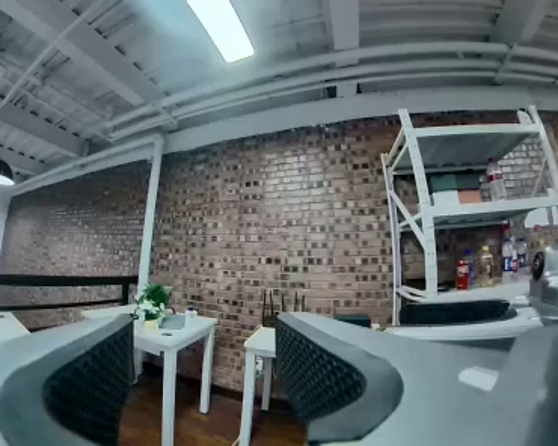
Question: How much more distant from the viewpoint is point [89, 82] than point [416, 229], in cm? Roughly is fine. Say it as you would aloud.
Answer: twenty-four centimetres

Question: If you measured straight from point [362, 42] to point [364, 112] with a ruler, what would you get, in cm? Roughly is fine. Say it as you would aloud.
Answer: fifty-eight centimetres

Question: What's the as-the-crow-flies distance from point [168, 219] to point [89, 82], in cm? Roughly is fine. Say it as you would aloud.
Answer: one hundred sixty-three centimetres

